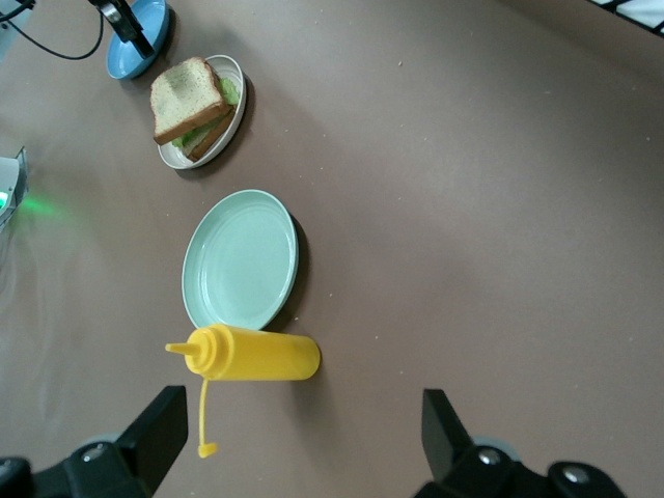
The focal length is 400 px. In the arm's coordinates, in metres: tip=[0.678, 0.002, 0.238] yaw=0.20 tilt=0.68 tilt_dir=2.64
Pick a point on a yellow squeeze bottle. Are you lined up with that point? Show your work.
Yellow squeeze bottle: at (220, 352)
Spot straight below the gripper: (460, 382)
Offset right in the picture ≈ -0.153 m
Offset up in the picture ≈ 0.027 m
Picture right, in the arm's axes = (cos(yaw), sin(yaw)) = (cos(0.20), sin(0.20)) = (0.980, 0.199)
Picture up, in the arm's axes = (-sin(yaw), cos(yaw)) = (-0.199, 0.980)
Move = offset right × picture right + offset up × picture up = -0.153 × (0.980, 0.199) + 0.027 × (-0.199, 0.980) = (-0.155, -0.004) m
Target = tip + move = (0.678, 0.002) + (-0.155, -0.004) = (0.523, -0.002) m
Length of the move = √((-0.155)² + (-0.004)²) = 0.155 m
Lined up (within 0.02 m)? 0.155 ≥ 0.02, so no
